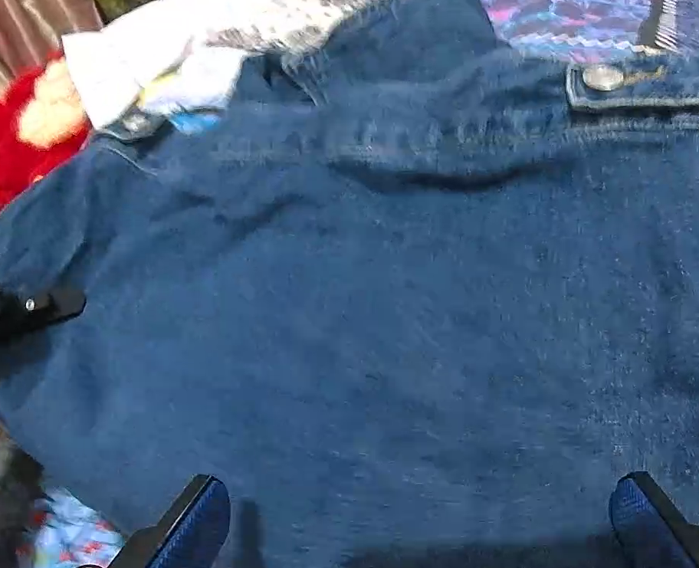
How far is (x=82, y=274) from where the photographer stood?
9.76 inches

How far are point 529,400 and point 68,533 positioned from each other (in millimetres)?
240

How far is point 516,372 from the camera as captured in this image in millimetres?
146

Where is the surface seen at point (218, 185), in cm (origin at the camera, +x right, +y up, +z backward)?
(-6.9, 5.2, -23.8)

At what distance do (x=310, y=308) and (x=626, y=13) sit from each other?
0.409 m

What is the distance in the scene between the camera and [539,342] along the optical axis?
0.485 ft

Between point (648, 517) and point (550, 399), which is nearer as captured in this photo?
point (648, 517)

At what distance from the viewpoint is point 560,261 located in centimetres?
15.7

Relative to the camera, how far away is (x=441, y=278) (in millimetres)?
173

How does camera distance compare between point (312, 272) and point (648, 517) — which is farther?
point (312, 272)

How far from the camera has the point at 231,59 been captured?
0.432m

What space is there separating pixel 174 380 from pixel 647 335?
7.03 inches

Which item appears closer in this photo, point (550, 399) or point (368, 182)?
point (550, 399)

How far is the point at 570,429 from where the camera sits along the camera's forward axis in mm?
128

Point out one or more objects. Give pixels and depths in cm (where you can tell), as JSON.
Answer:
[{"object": "red plush toy", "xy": [32, 131]}, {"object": "dark blue denim jacket", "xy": [454, 300], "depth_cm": 16.7}]

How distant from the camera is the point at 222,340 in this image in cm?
18.6

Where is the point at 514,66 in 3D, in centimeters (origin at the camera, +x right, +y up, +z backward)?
(6.9, 9.8, -18.4)

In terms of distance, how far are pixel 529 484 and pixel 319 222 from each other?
0.455 feet
